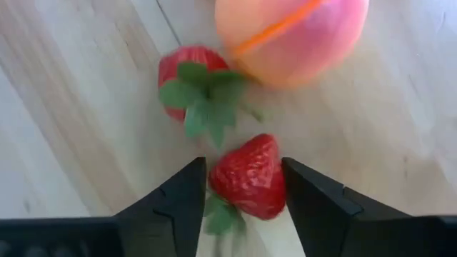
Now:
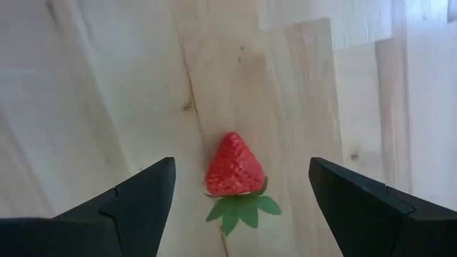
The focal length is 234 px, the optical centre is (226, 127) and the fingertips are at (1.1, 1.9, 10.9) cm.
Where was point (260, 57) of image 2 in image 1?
[432, 163]
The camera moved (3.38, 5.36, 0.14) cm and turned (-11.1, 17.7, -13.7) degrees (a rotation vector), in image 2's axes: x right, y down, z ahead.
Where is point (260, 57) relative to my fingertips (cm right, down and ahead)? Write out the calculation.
Same point in image 1: (432, 163)
Lens distortion: small
With the camera's turn undone = (432, 163) rotated by (11.1, -17.7, 13.7) degrees = (320, 146)
Shift in y = 146 − 57 = 89 px
Pixels from centre = 146 − 127 = 19 px
Depth = (focal length × move down − pixels from centre × move ahead) / shift = (234 × 5.36 − 19 × 0.14) / 89 = (1254.24 − 2.66) / 89 = 1251.58 / 89 = 14.1 cm
Right of the camera = (x − centre x) × depth / focal length = (260 − 226) × 14.1 / 234 = 2.0 cm
Down from the camera = (y − centre y) × depth / focal length = (57 − 127) × 14.1 / 234 = -4.2 cm
From the fingertips = (right, down, depth) − fingertips = (2.0, -4.2, 14.1) − (1.1, 1.9, 10.9) = (0.9, -6.1, 3.2) cm
Between the fingers? no
